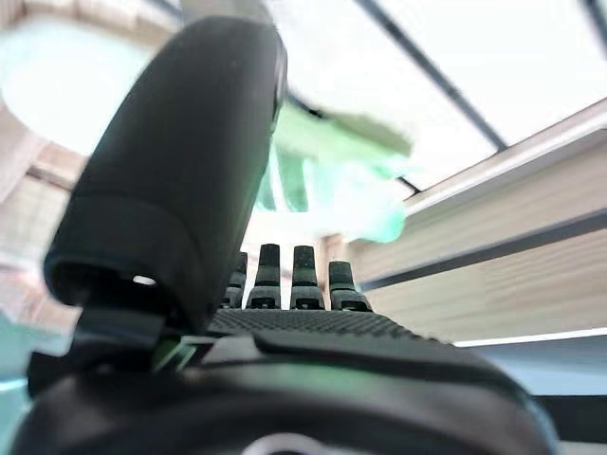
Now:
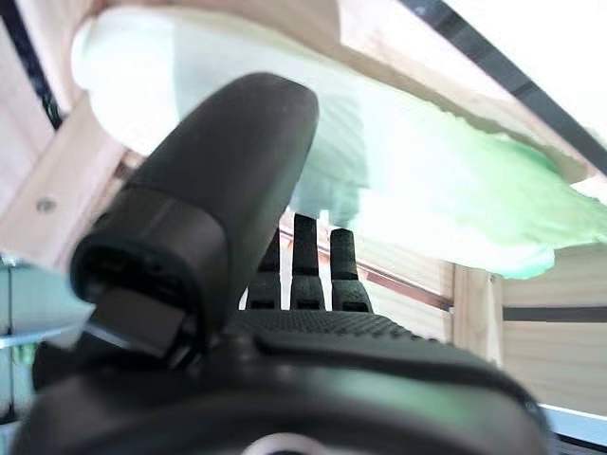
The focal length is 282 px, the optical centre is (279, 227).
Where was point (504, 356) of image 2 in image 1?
hidden
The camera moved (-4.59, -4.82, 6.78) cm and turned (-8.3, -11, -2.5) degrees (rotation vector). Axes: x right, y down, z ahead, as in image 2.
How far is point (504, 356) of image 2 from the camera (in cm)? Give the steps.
Match in image 1: hidden, so can't triangulate
Depth ≈ 25.3 cm
